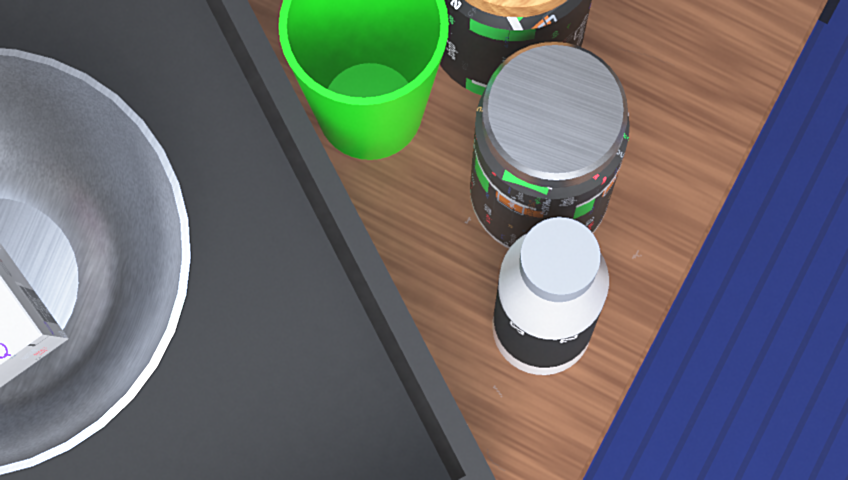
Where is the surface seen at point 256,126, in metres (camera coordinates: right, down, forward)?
(-0.074, -0.050, 0.899)

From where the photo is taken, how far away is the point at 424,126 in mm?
902

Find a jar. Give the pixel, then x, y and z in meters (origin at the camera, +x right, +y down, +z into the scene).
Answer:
[547, 140], at (0.048, -0.038, 0.781)

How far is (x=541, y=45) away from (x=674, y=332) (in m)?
0.841

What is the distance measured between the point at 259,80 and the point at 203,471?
167 millimetres

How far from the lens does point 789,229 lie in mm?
1628

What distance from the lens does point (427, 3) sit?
821mm

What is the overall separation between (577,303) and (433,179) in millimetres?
139

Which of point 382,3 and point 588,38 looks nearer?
point 382,3

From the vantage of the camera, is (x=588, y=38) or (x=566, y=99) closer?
(x=566, y=99)

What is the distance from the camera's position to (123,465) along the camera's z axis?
85.9 centimetres

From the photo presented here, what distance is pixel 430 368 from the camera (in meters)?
0.797

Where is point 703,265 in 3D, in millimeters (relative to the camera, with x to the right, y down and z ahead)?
(224, 20, 1620)

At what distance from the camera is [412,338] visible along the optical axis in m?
0.800

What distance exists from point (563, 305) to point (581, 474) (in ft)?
0.374

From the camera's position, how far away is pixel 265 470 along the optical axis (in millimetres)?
858

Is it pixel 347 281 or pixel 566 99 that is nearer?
pixel 566 99

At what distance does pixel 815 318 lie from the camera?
1.609 m
